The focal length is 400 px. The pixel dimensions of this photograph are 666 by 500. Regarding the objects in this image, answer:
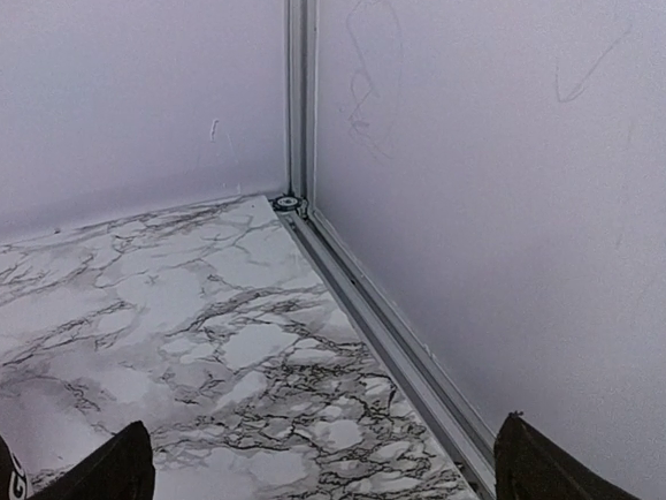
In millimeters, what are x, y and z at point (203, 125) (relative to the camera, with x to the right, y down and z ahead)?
(-164, -159, 469)

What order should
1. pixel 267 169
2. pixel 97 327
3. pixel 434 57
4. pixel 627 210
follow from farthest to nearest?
1. pixel 267 169
2. pixel 97 327
3. pixel 434 57
4. pixel 627 210

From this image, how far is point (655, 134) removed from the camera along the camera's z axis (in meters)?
0.130

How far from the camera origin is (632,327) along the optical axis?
0.514 feet

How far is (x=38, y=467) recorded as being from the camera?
6.85 inches

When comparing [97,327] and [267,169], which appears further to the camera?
[267,169]

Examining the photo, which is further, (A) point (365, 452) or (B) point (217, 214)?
(B) point (217, 214)

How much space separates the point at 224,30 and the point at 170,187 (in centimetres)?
21.4

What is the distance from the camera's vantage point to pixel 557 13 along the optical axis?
0.158 metres

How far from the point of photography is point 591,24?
0.143 m

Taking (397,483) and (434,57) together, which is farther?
(434,57)

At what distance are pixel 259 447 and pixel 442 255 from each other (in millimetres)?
194

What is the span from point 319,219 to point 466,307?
0.273 metres

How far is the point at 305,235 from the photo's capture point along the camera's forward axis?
454 millimetres

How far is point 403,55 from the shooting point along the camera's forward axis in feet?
0.966

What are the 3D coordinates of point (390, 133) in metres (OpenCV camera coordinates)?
(0.051, -0.103, 0.340)

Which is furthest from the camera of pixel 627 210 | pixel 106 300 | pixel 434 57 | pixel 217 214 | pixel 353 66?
pixel 217 214

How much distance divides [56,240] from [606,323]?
53.2 centimetres

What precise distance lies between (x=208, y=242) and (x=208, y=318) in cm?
12.0

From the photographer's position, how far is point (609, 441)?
16.9cm

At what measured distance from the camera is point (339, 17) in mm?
374

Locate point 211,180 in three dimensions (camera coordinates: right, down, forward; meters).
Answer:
(-0.163, -0.093, 0.510)

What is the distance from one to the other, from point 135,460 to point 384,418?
0.181 metres
